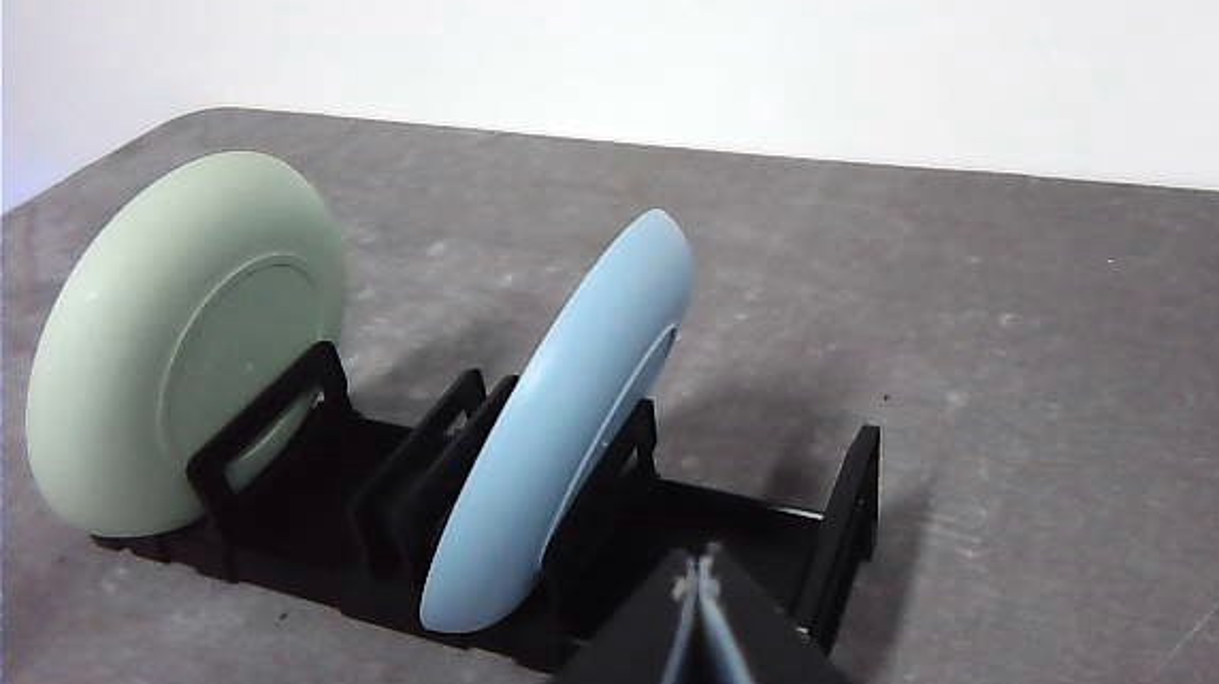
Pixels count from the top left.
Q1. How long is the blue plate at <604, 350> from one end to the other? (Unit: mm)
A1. Around 179mm.

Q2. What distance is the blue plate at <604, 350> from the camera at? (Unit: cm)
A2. Around 33.0cm.

